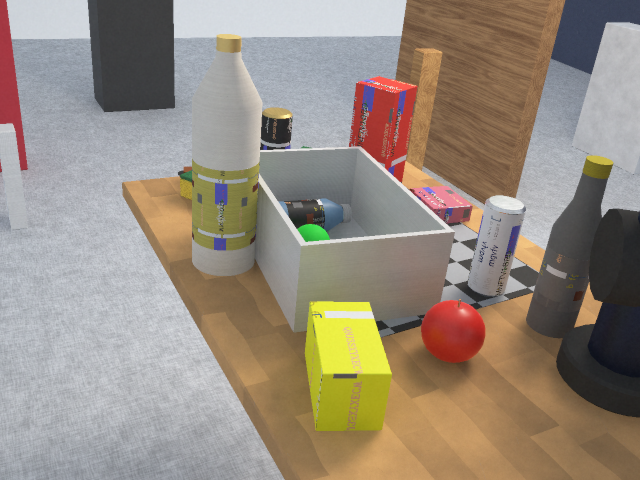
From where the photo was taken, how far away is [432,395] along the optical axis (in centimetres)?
71.7

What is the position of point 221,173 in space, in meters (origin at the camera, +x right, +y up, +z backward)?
(-0.124, 0.084, -0.825)

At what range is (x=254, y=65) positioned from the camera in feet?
15.344

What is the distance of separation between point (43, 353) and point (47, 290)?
309 millimetres

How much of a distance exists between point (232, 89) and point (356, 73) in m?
4.098

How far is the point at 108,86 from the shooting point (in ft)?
11.215

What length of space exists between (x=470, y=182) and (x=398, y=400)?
230.5 centimetres

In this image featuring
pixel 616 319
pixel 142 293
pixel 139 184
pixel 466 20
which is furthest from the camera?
pixel 466 20

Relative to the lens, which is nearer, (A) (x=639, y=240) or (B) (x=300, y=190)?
(A) (x=639, y=240)

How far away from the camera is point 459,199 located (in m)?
1.125

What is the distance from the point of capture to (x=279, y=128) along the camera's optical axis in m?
1.117

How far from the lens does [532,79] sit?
98.58 inches

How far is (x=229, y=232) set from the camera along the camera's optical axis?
0.866m

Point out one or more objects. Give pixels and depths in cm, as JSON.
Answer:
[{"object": "box", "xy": [383, 121], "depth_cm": 106.1}]

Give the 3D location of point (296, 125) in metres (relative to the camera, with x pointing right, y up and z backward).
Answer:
(-0.128, 0.623, -3.567)

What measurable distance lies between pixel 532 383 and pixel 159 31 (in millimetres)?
3130

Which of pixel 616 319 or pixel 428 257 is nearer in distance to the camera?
pixel 616 319

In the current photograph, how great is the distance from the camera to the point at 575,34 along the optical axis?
558.1cm
